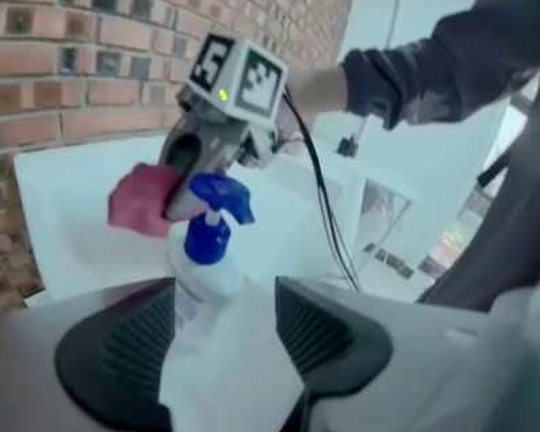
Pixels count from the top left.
Give the depth of the spot at (73, 106) relative to the camera.
22.5 centimeters
is the spot at (321, 118) further away than 350 centimeters from cam
(yes/no)
no
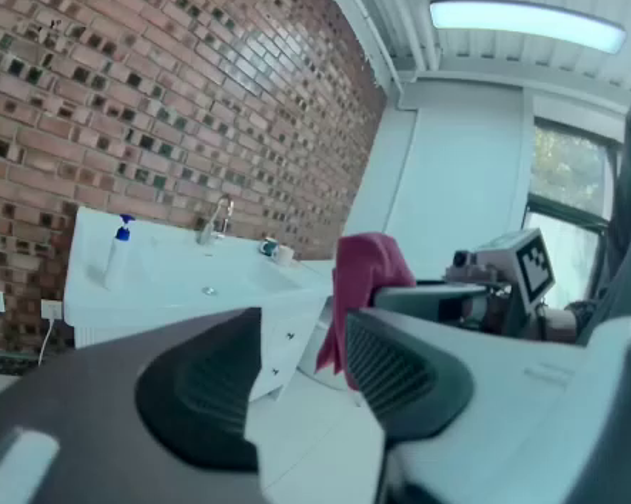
Give the depth of the spot at (345, 154) relative to the camera.
160.8 centimeters
is the spot at (428, 153) further away than 300 centimeters from cam
(yes/no)
no
